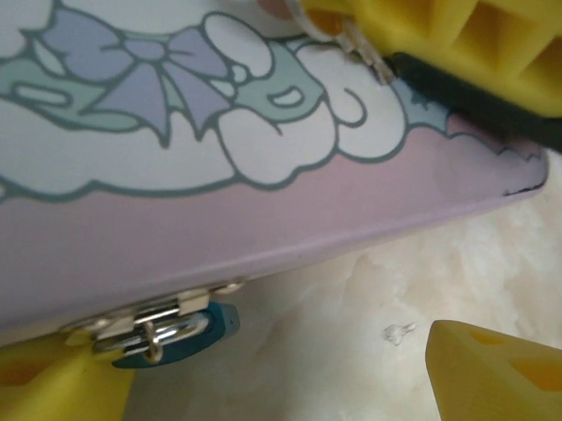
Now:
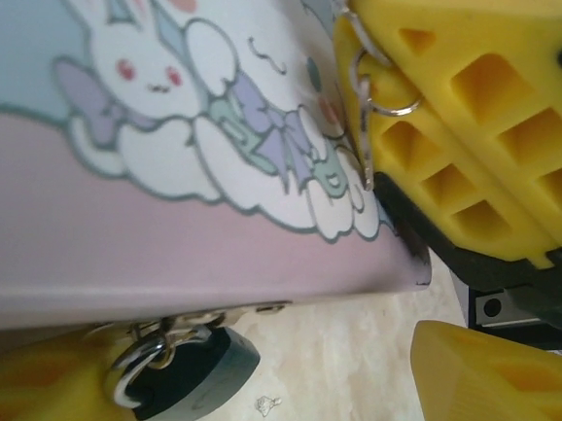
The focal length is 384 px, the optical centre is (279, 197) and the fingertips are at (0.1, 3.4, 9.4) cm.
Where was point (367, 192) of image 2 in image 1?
[380, 91]
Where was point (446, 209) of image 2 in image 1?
[507, 69]
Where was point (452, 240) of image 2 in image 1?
[536, 111]
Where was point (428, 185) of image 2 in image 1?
[466, 45]
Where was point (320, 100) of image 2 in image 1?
out of view
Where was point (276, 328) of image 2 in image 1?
[394, 252]
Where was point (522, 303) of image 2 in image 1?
out of view
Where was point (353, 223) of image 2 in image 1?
[336, 145]
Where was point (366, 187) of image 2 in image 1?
[381, 82]
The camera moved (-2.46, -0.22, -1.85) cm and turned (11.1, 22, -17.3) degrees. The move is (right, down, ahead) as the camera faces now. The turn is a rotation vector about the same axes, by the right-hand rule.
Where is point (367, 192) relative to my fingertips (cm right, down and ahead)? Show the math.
Same point in image 1: (380, 91)
Lens distortion: small
Corrected for the turn = (380, 91) rotated by (-11.1, -22, 17.3) degrees = (245, 181)
Parallax in x = 245 - 367 = -122 px
Pixels from centre = 245 - 279 = -34 px
Depth = (focal length · move right - pixels from centre · move ahead) / parallax = (384 · (-2.46) - (-34) · (-1.85)) / (-122) = (-944.64 - 62.9) / (-122) = -1007.54 / (-122) = 8.3 cm
Right of the camera = (x - centre x) · depth / focal length = (367 - 279) · 8.3 / 384 = 1.9 cm
Down from the camera = (y - centre y) · depth / focal length = (192 - 197) · 8.3 / 384 = -0.1 cm
From the fingertips = (right, down, depth) - fingertips = (1.9, -0.1, 8.3) - (0.1, 3.4, 9.4) = (1.8, -3.5, -1.1) cm
Between the fingers? no
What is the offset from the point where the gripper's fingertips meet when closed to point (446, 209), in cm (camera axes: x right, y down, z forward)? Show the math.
Same point in image 1: (507, 69)
Lens distortion: small
Corrected for the turn = (507, 69) rotated by (-11.1, -22, 17.3) degrees = (348, 200)
Parallax in x = 348 - 446 = -98 px
Pixels from centre = 348 - 279 = 69 px
Depth = (focal length · move right - pixels from centre · move ahead) / parallax = (384 · (-2.46) - 69 · (-1.85)) / (-98) = (-944.64 - (-127.65)) / (-98) = -816.99 / (-98) = 8.3 cm
Right of the camera = (x - centre x) · depth / focal length = (446 - 279) · 8.3 / 384 = 3.6 cm
Down from the camera = (y - centre y) · depth / focal length = (209 - 197) · 8.3 / 384 = 0.3 cm
From the fingertips = (right, down, depth) - fingertips = (3.6, 0.3, 8.3) - (0.1, 3.4, 9.4) = (3.5, -3.1, -1.1) cm
Between the fingers? no
